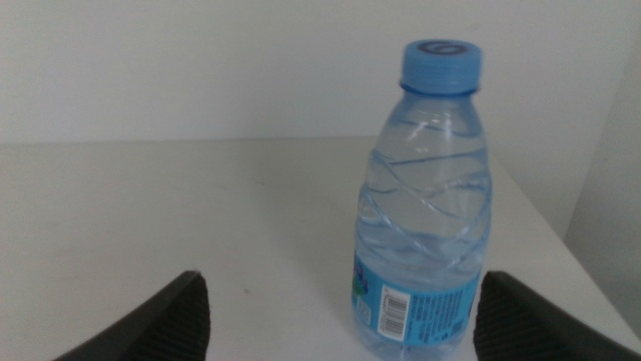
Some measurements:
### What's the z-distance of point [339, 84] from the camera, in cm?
45.2

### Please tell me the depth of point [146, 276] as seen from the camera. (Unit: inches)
11.7

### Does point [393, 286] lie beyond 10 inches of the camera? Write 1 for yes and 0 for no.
0

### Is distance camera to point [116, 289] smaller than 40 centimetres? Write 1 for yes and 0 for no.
1

